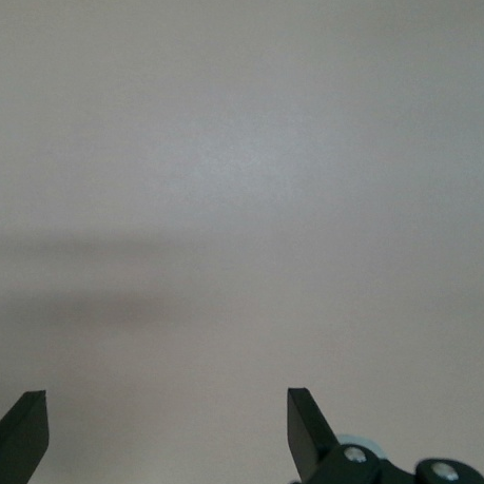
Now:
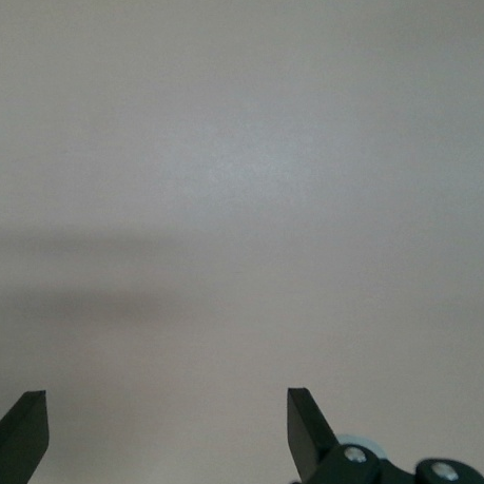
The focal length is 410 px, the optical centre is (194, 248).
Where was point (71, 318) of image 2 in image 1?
[61, 320]
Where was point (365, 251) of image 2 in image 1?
[353, 243]
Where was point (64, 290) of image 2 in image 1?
[54, 292]
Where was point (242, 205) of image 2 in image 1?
[228, 201]
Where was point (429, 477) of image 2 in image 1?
on the gripper
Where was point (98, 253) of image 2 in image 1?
[86, 254]
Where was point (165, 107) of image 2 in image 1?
[147, 105]
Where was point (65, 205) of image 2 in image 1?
[52, 206]
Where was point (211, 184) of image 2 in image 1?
[197, 181]
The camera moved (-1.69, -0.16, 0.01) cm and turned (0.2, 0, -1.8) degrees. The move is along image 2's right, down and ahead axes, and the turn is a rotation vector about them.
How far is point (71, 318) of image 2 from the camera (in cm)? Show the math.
In image 1: (61, 320)
Lens distortion: small
With the camera's turn undone = (61, 320) rotated by (-0.2, 0, 1.8) degrees = (59, 317)
Disparity in x = 59 − 71 = -12 px
Pixels from centre = 59 − 194 = -135 px
Depth = (focal length × move right − pixels from centre × move ahead) / disparity = (410 × (-1.69) − (-135) × 0.01) / (-12) = (-692.9 − (-1.35)) / (-12) = -691.55 / (-12) = 57.6 cm
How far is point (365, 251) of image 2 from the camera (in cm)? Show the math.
In image 1: (353, 243)
Lens distortion: small
With the camera's turn undone = (353, 243) rotated by (-0.2, 0, 1.8) degrees = (353, 249)
Disparity in x = 353 − 365 = -12 px
Pixels from centre = 353 − 194 = 159 px
Depth = (focal length × move right − pixels from centre × move ahead) / disparity = (410 × (-1.69) − 159 × 0.01) / (-12) = (-692.9 − 1.59) / (-12) = -694.49 / (-12) = 57.9 cm
